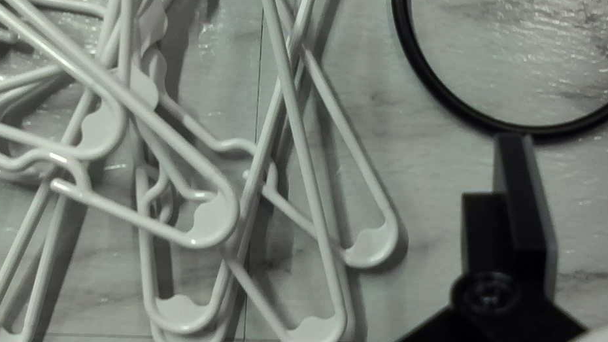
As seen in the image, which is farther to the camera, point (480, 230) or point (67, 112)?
point (67, 112)

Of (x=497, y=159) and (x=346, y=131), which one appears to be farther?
(x=346, y=131)

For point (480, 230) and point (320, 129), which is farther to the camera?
point (320, 129)

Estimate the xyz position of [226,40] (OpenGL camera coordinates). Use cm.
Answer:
(-3.9, 6.9, -38.0)

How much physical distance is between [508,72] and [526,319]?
0.30 meters

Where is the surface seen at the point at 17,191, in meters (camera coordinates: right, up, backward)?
(-0.143, -0.011, -0.389)

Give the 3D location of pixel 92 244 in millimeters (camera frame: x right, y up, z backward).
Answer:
(-107, -38, -387)

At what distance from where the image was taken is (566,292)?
1.241ft

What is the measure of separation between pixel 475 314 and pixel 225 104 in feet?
0.97

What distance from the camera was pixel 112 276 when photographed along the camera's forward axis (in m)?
0.39

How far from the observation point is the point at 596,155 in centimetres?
37.6

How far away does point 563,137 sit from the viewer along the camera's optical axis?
0.38 meters

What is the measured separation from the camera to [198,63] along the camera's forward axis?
1.251 ft

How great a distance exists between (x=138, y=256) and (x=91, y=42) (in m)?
0.11

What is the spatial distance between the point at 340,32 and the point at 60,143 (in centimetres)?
15.3

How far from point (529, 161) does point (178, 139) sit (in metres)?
0.24

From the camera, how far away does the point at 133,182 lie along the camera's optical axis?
38.6 centimetres

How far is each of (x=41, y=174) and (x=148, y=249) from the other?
0.210ft

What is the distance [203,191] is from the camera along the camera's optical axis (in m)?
0.36

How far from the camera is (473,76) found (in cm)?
37.7

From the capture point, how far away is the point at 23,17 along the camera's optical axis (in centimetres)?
37.6
